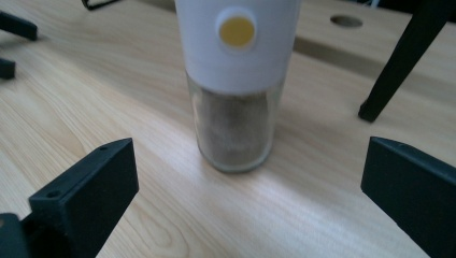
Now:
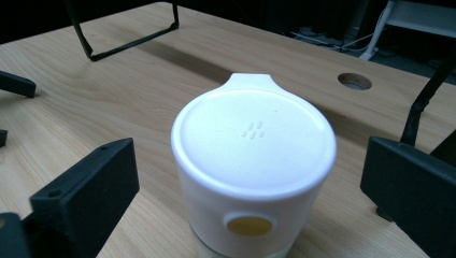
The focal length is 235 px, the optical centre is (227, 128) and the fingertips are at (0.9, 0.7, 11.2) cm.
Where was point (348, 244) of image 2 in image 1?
[331, 139]
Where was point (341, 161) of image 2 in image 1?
[328, 82]
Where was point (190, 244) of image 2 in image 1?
[192, 143]
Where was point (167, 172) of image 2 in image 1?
[168, 93]
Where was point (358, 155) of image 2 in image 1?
[344, 77]
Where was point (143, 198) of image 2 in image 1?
[147, 112]
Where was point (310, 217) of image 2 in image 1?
[294, 118]
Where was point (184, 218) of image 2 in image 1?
[185, 123]
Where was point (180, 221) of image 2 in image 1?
[181, 127]
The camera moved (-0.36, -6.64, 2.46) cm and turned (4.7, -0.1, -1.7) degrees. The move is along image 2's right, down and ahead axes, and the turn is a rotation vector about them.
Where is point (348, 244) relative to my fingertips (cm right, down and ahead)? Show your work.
Same point in image 1: (331, 139)
Lens distortion: small
Without the rotation = (331, 139) rotated by (-4.7, 0.1, 1.7) degrees = (332, 162)
Parallax in y = 162 - 244 = -82 px
Pixels from centre = 162 - 128 = 34 px
Depth = (focal length * move down - pixels from centre * move ahead) / parallax = (235 * (-6.64) - 34 * 2.46) / (-82) = (-1560.4 - 83.64) / (-82) = -1644.04 / (-82) = 20.0 cm
Right of the camera ≈ 10.5 cm
Down from the camera ≈ 10.0 cm
Offset = (right, down, depth) - fingertips = (10.5, 10.0, 20.0) - (0.9, 0.7, 11.2) = (9.6, 9.3, 8.8) cm
If I closed now, would that point be between the fingertips? no
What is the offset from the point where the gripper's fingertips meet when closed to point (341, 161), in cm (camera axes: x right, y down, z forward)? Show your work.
Same point in image 1: (328, 82)
Lens distortion: small
Without the rotation = (328, 82) rotated by (-4.7, 0.1, 1.7) degrees = (328, 105)
Parallax in y = 105 - 161 = -56 px
Pixels from centre = 105 - 128 = -23 px
Depth = (focal length * move down - pixels from centre * move ahead) / parallax = (235 * (-6.64) - (-23) * 2.46) / (-56) = (-1560.4 - (-56.58)) / (-56) = -1503.82 / (-56) = 26.9 cm
Right of the camera = (x - centre x) * depth / focal length = (341 - 227) * 26.9 / 235 = 13.0 cm
Down from the camera = (y - centre y) * depth / focal length = (161 - 128) * 26.9 / 235 = 3.8 cm
Offset = (right, down, depth) - fingertips = (13.0, 3.8, 26.9) - (0.9, 0.7, 11.2) = (12.1, 3.1, 15.7) cm
If I closed now, would that point be between the fingertips? no
